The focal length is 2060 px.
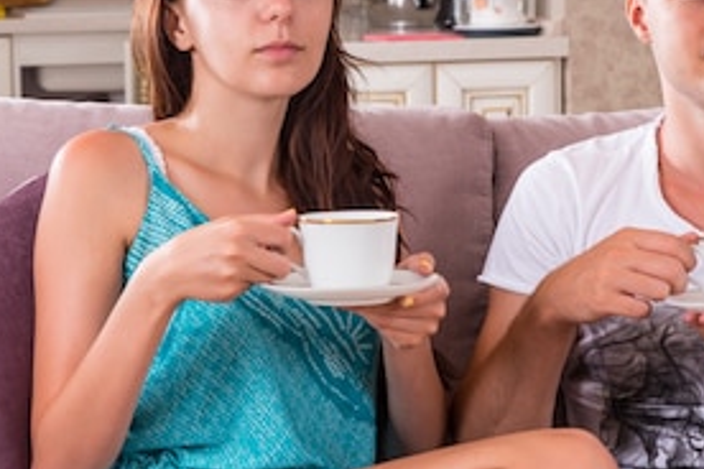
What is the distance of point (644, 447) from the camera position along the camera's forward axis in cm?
198

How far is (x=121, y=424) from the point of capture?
1765mm

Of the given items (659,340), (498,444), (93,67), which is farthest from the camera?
(93,67)

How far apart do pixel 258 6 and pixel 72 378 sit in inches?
15.9

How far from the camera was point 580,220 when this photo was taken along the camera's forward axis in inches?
80.8

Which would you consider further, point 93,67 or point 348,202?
point 93,67

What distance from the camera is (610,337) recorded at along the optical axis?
2026 millimetres

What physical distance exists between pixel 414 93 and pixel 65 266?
8.22 ft

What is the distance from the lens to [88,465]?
1800 mm

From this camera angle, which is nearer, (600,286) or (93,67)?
(600,286)

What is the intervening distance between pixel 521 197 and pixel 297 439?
0.37m

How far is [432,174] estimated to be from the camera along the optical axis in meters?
2.21

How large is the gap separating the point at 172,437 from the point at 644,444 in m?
0.45

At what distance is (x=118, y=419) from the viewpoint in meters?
1.76

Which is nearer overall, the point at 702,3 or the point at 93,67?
the point at 702,3

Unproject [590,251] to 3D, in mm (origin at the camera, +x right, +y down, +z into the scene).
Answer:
(210, 14, 1821)

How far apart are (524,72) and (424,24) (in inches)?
18.4

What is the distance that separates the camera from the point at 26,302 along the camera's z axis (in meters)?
1.92

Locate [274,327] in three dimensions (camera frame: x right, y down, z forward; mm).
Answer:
(-72, 86, 1909)

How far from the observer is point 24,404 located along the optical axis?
6.17 feet

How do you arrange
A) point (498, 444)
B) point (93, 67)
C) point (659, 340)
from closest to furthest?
point (498, 444) → point (659, 340) → point (93, 67)

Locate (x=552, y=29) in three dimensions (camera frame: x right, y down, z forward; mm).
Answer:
(421, -431, 4323)

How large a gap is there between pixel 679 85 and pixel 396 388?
40cm
